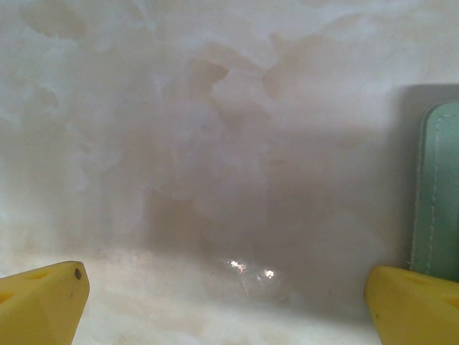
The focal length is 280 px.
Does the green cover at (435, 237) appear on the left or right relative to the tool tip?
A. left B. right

B

